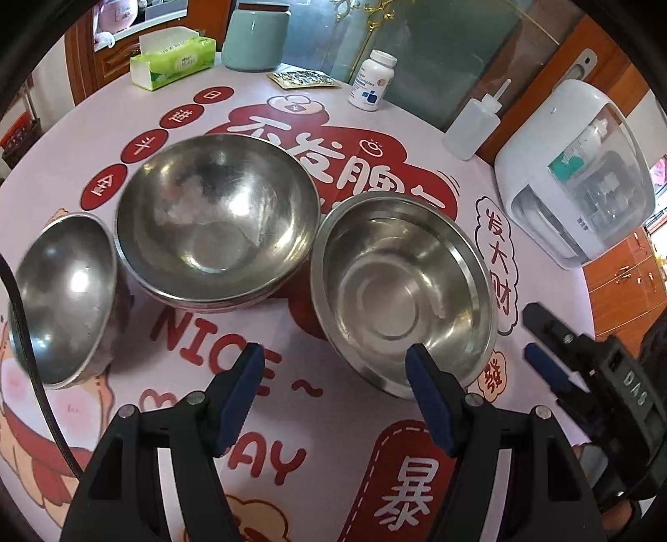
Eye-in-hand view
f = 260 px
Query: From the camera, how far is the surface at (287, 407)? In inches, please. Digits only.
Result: 5.9
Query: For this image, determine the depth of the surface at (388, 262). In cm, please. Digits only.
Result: 21.2
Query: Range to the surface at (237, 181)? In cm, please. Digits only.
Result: 15.2
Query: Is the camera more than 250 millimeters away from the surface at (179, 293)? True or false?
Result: false
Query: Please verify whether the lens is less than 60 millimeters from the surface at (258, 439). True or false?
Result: false
